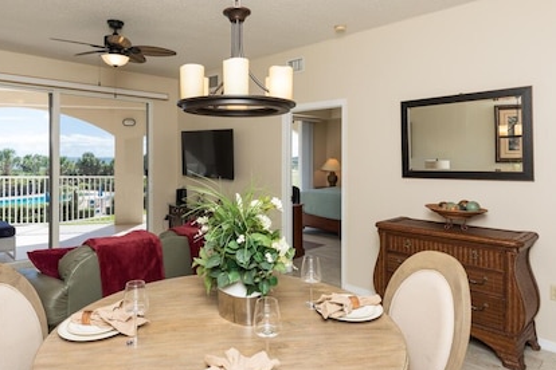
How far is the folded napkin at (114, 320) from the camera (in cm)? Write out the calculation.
Endpoints: (70, 318), (148, 321)
Physical size: about 28.8 cm
Apparent size = sqrt((148 - 70)^2 + (321 - 318)^2) = 78 px
Focal length: about 400 px
Depth = focal length * physical size / apparent size = 400 * 28.8 / 78 = 147.7 cm
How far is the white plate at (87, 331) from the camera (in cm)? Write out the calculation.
Endpoints: (60, 324), (116, 335)
Physical size: about 20.1 cm
Apparent size = sqrt((116 - 60)^2 + (335 - 324)^2) = 57 px
Depth = focal length * physical size / apparent size = 400 * 20.1 / 57 = 141.1 cm
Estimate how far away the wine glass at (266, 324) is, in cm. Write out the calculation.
Endpoints: (269, 295), (269, 354)
Physical size: about 19.4 cm
Apparent size = 354 - 295 = 59 px
Depth = focal length * physical size / apparent size = 400 * 19.4 / 59 = 131.5 cm
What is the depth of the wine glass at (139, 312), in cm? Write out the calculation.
Endpoints: (129, 280), (136, 344)
Physical size: about 22.9 cm
Apparent size = sqrt((136 - 129)^2 + (344 - 280)^2) = 64 px
Depth = focal length * physical size / apparent size = 400 * 22.9 / 64 = 143.1 cm
